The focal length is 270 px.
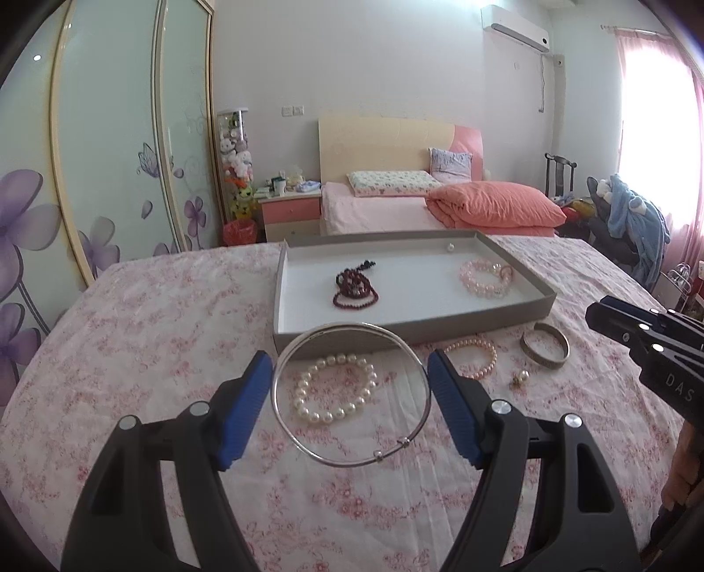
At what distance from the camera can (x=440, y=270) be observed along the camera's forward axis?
14.68 inches

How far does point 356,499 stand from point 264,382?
0.364 feet

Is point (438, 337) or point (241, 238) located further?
point (241, 238)

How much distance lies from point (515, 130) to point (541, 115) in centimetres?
50.2

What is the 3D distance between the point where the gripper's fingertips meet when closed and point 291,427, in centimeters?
9.9

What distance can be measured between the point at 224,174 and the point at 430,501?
2.206 metres

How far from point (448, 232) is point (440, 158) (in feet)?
6.316

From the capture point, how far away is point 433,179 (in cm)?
187.2

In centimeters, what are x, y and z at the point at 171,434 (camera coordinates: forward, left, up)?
(5.9, 5.4, -4.4)

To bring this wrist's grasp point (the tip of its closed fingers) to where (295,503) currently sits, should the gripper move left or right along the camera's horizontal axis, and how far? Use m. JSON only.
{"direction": "left", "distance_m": 0.035}

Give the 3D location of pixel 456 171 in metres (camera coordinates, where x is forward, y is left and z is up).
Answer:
(2.017, -0.891, 0.979)

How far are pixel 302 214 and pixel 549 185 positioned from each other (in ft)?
7.661

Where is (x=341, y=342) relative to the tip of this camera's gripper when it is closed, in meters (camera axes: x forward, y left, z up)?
(0.102, 0.008, -0.014)

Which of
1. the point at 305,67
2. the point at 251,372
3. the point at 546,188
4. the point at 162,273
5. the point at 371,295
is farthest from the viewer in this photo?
the point at 546,188

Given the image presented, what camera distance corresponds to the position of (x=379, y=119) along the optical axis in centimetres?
187.7

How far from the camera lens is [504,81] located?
175.2 centimetres

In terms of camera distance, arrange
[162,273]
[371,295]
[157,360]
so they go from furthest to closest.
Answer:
[162,273]
[371,295]
[157,360]

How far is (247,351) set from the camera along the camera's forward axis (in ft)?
0.814

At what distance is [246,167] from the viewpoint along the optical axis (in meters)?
1.828

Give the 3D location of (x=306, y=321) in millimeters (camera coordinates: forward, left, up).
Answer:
(284, 47, -37)

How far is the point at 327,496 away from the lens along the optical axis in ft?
0.446

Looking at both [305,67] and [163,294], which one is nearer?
[163,294]

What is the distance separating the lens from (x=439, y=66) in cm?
168.4

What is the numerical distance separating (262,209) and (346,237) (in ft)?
5.492

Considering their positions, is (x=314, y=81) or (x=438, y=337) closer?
(x=438, y=337)

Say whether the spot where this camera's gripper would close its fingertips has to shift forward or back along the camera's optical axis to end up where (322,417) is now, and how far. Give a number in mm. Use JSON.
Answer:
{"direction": "forward", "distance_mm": 55}

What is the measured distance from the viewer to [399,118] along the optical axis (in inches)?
74.71
